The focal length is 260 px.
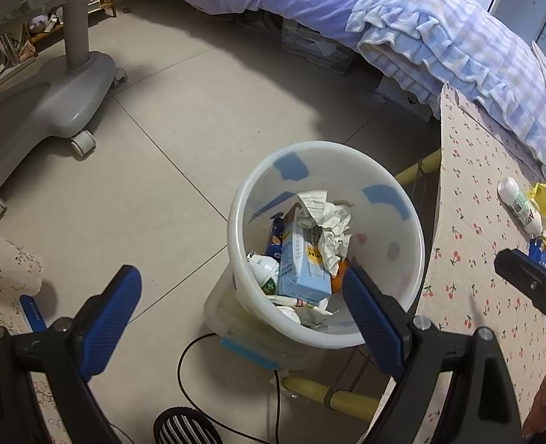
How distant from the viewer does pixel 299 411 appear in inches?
15.62

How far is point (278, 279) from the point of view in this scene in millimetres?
295

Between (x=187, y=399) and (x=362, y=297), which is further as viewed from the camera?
(x=187, y=399)

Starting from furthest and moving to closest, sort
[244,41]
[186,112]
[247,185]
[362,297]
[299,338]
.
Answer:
[244,41], [186,112], [247,185], [299,338], [362,297]

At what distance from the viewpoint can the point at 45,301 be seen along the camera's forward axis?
0.38 m

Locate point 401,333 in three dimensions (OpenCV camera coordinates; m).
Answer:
(0.041, 0.036, 0.071)

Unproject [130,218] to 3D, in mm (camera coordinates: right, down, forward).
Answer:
(-293, -4, 490)

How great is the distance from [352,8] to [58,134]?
778 mm

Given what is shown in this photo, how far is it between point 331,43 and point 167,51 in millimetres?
588

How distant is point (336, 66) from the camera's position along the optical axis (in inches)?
31.71

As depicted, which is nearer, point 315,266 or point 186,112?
point 315,266

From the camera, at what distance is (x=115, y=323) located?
78 mm

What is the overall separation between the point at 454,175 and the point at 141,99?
30.19 inches

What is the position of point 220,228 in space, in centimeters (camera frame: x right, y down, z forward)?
(-10.5, 1.2, 52.0)

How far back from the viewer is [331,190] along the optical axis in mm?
300

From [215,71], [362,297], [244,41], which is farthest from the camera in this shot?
[244,41]

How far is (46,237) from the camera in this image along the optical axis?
1.398 ft

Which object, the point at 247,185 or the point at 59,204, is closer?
the point at 247,185

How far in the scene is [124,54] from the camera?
720mm

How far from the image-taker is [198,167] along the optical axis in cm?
57.0

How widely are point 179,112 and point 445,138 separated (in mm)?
623

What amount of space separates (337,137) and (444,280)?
0.56 metres

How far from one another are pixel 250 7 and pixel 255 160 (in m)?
0.52
